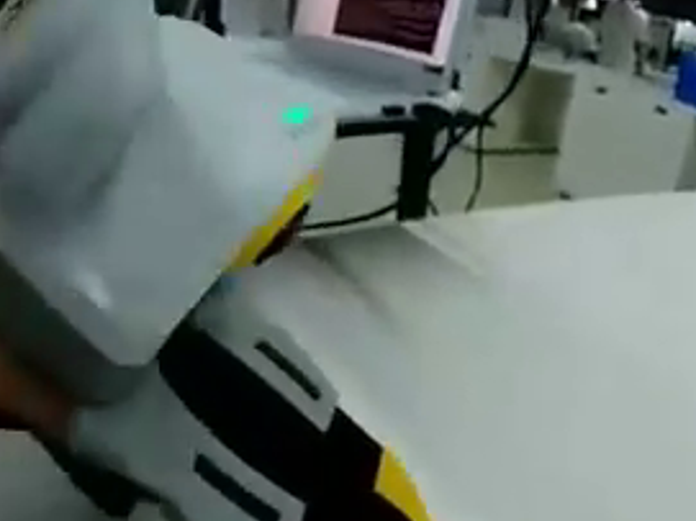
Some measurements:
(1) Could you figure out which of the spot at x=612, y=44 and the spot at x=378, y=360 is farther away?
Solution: spot at x=612, y=44
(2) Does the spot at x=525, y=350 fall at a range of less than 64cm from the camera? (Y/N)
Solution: Y
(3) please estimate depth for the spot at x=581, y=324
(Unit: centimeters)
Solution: 36.4
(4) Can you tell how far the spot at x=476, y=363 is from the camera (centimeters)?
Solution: 32.3
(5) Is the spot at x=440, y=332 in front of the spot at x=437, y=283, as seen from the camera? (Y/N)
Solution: Y
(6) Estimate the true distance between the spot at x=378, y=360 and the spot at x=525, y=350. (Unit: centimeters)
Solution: 9.6
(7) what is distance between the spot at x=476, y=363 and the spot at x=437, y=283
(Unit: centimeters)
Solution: 10.3
